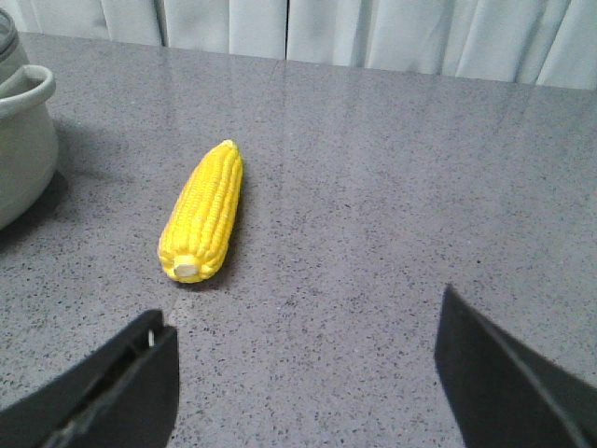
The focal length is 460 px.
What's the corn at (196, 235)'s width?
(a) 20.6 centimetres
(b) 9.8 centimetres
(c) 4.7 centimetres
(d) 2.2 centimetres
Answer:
c
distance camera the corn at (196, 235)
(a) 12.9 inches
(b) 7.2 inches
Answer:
a
